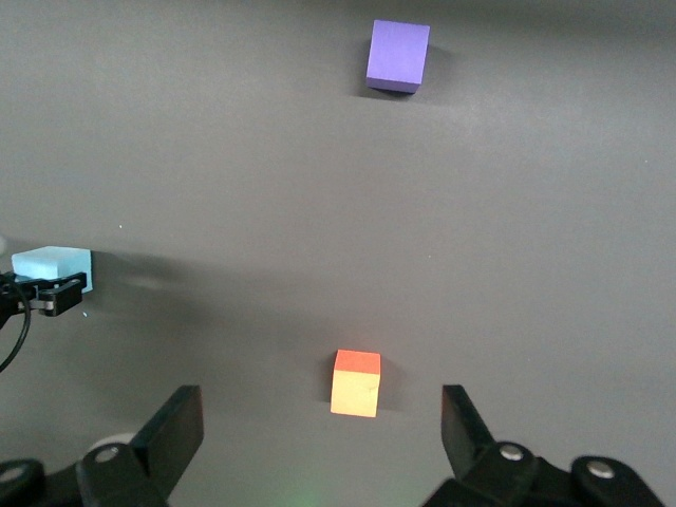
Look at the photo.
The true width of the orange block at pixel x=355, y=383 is 62 millimeters.
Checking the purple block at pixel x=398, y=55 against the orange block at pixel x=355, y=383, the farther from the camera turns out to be the orange block.
